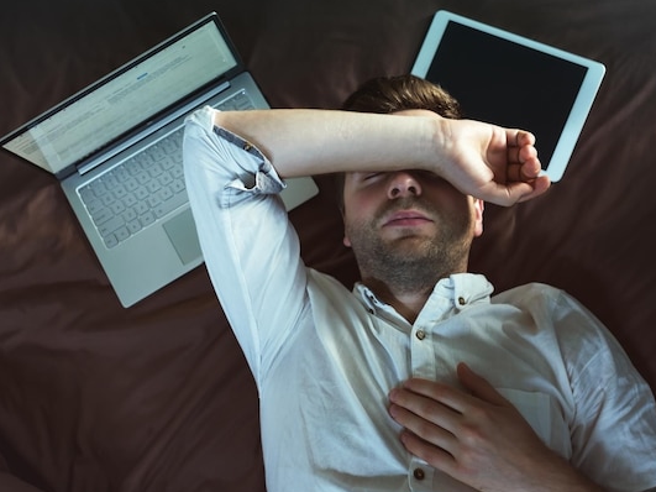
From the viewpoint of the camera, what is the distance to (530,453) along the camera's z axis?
0.83 m

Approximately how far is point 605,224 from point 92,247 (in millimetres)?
903

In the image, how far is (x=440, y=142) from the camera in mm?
874

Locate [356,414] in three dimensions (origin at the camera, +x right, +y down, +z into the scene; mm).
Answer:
(39, 229, 891)

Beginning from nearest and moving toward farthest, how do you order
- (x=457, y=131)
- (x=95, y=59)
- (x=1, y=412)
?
(x=457, y=131) → (x=1, y=412) → (x=95, y=59)

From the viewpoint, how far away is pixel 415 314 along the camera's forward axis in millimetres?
1012

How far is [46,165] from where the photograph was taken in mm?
1176

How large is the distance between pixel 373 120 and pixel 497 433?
17.2 inches

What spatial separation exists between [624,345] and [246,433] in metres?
0.64

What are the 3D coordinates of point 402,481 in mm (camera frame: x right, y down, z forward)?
(98, 312, 868)

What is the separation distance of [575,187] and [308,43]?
569 millimetres

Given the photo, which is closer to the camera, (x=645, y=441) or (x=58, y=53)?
(x=645, y=441)

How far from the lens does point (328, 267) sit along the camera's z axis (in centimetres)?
118

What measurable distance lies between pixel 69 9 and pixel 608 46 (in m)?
1.05

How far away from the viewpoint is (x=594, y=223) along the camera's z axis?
1132mm

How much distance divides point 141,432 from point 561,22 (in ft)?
3.48

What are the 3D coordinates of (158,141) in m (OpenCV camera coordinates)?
(-0.31, -0.19, 1.22)

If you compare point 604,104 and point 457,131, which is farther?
point 604,104

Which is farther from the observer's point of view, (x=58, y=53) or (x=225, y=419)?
(x=58, y=53)

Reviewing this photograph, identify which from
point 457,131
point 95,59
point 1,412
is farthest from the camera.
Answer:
point 95,59

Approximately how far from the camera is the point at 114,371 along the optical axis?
3.70 feet

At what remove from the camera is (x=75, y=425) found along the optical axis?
1.11 metres

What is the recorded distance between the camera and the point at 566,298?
3.26ft
